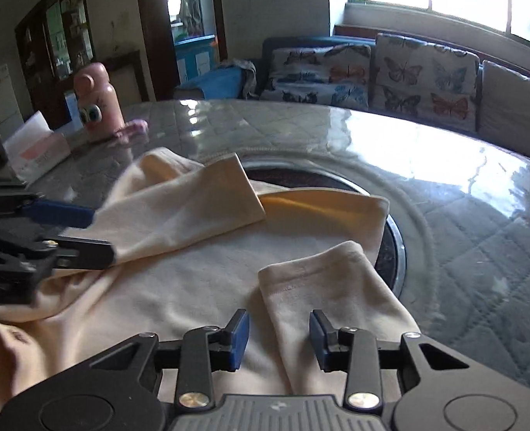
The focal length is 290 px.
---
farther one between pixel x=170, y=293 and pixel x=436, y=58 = pixel x=436, y=58
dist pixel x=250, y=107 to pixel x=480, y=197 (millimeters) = 409
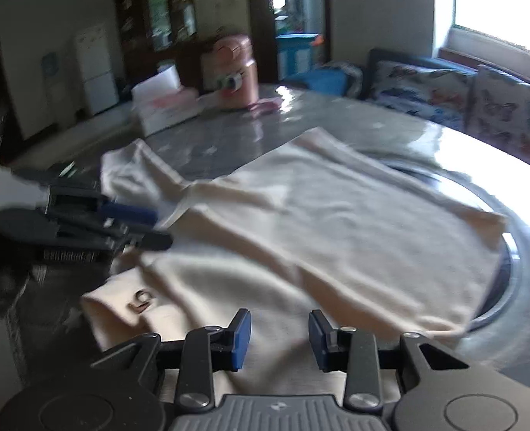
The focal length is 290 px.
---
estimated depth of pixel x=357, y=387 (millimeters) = 56
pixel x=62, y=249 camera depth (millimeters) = 142
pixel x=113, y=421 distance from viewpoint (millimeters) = 42
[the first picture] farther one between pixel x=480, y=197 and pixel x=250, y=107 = pixel x=250, y=107
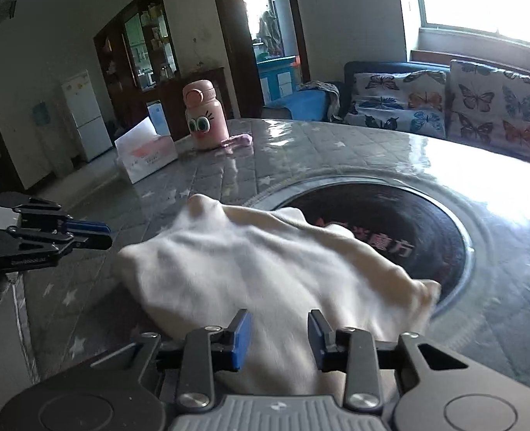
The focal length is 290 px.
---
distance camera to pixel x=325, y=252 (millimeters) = 260
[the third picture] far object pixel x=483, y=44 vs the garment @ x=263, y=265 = pixel x=483, y=44
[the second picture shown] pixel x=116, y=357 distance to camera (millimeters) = 69
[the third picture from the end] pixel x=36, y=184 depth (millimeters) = 398
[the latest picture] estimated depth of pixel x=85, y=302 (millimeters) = 286
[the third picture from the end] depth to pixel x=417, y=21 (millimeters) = 1687
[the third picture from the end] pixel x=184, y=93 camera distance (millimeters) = 1368
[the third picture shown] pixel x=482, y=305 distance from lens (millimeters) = 187
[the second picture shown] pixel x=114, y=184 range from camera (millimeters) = 354
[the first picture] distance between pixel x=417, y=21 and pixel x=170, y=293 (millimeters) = 2546
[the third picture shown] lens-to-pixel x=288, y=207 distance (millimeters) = 343
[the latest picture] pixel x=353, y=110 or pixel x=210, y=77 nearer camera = pixel x=353, y=110
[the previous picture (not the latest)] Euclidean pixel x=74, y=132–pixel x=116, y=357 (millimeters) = 4453
